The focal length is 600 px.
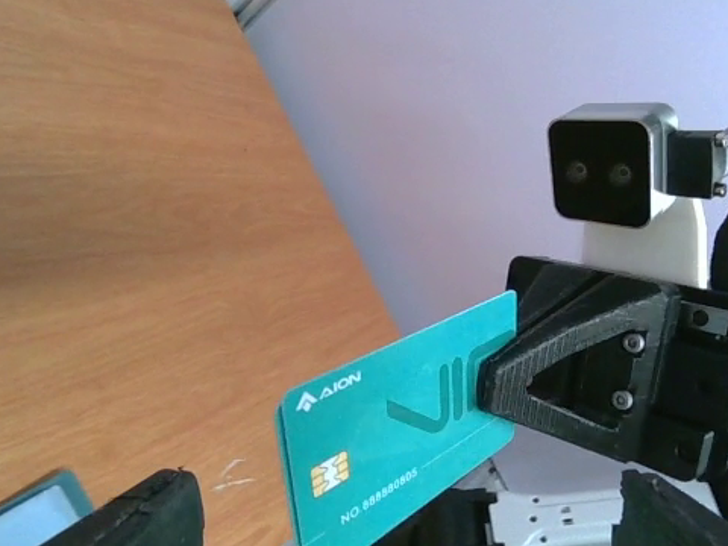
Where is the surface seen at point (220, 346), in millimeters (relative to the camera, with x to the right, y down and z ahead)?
(-140, 72, 590)

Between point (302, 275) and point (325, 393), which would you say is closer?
point (325, 393)

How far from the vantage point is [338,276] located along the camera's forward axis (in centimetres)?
79.7

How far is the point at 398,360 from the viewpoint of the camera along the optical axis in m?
0.149

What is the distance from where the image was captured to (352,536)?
148 mm

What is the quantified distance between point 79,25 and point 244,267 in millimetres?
311

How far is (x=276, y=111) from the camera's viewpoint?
34.64 inches

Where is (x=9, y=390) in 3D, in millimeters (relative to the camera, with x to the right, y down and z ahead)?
(-250, 83, 431)

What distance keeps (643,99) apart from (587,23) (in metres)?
0.115

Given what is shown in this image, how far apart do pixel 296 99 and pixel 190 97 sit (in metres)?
0.231

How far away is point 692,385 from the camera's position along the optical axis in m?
0.202

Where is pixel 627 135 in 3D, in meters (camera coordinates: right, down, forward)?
(0.094, -0.049, 0.206)

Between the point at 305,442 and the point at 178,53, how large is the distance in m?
0.738

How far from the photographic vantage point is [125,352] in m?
0.510

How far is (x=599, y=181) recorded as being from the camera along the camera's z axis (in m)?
0.221

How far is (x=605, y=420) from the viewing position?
0.203 m

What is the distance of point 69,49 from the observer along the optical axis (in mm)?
631

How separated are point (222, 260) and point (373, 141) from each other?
1.094 feet

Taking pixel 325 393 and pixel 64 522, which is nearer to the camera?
pixel 325 393

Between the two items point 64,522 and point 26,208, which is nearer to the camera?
point 64,522

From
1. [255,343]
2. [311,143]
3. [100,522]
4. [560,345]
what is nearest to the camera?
[100,522]

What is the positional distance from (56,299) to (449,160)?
52.3 cm

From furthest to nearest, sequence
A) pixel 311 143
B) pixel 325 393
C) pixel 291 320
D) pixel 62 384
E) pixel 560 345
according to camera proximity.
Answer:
pixel 311 143 → pixel 291 320 → pixel 62 384 → pixel 560 345 → pixel 325 393
